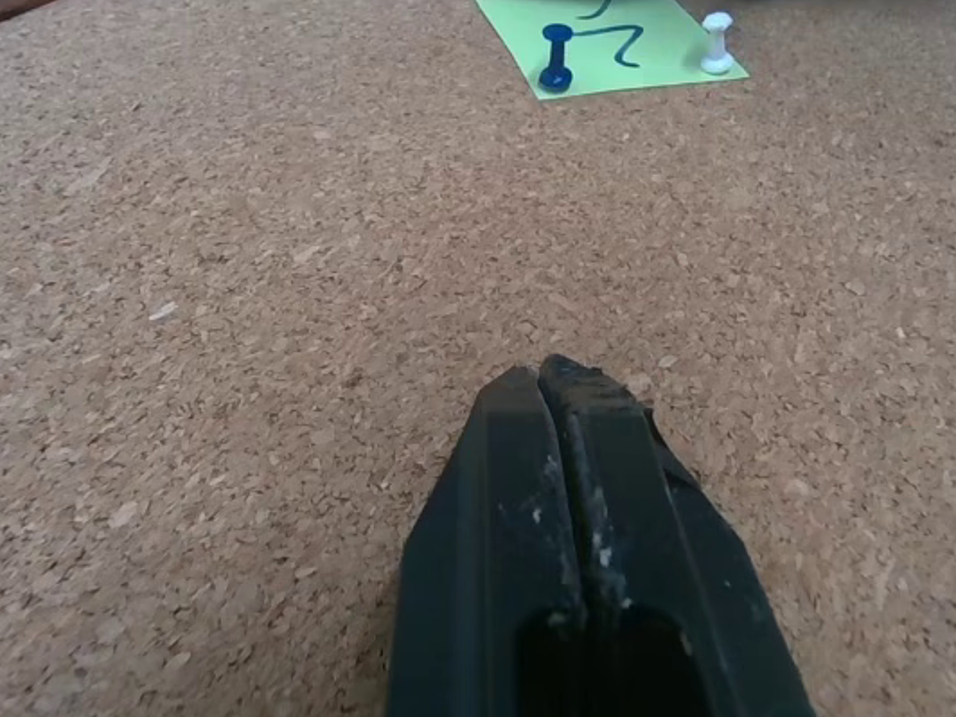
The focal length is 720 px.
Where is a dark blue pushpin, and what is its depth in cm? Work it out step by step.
Position in the image: (554, 78)
Edges: (556, 24), (556, 90)
Size in pixels = 90 - 24 = 66 px
Physical size ≈ 1.4 cm
Depth = focal length · physical size / size in pixels = 720 · 1.4 / 66 = 15.3 cm
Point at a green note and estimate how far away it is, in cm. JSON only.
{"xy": [667, 47], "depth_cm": 17.9}
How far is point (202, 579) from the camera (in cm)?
8.9
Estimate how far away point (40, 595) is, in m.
0.087
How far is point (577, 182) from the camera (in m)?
0.142
